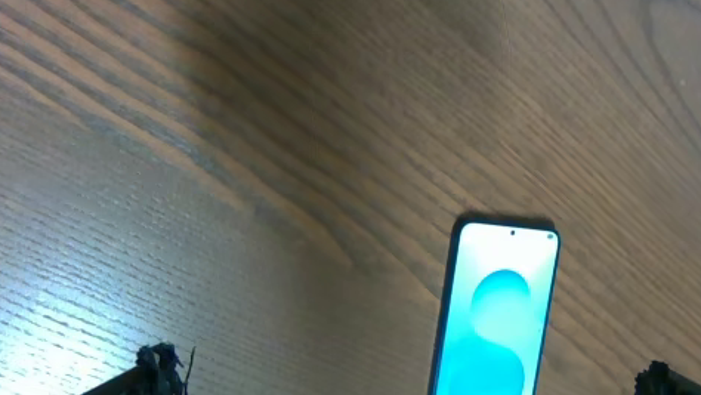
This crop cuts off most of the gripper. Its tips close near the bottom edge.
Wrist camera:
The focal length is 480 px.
[request] In the left-right direction, how far is the phone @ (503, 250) from the fingers? I need it in inches. No need to be exact. Reply in plain English.
[reply] The side offset from the fingertips to the phone works out to 2 inches to the right.
[request] What distance along the pointing axis separates the jaws from the phone? I need it in inches. No need to be exact. Reply in plain English.
[reply] The phone lies ahead of the gripper tips, along the gripper axis, by 7 inches.
